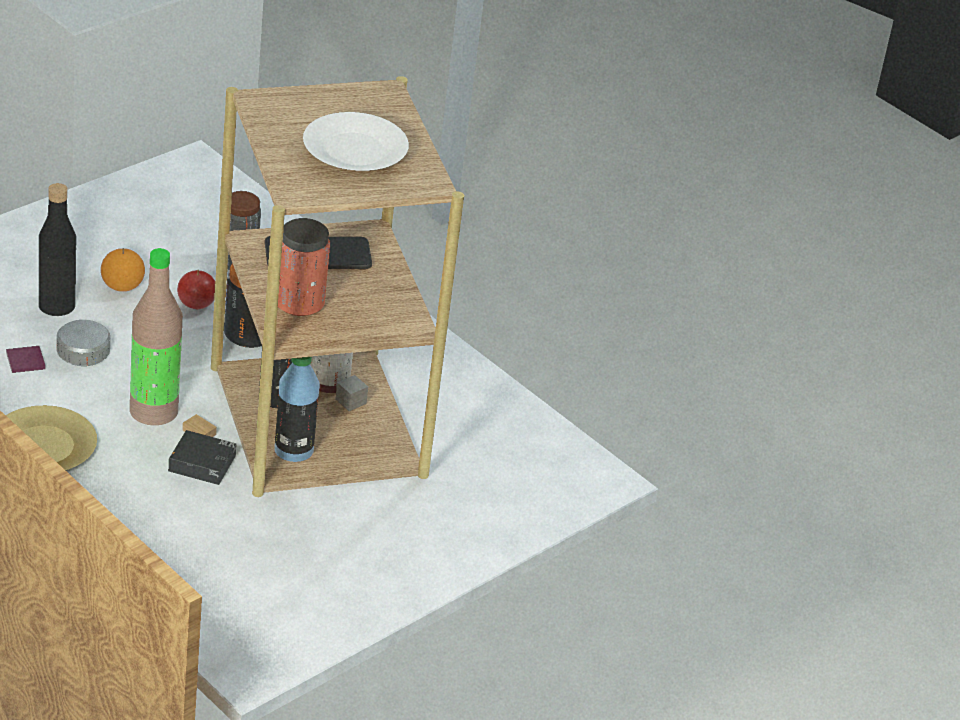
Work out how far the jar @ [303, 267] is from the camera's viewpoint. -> 3.71 m
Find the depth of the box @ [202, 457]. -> 3.87 m
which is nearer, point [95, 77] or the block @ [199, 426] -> The block @ [199, 426]
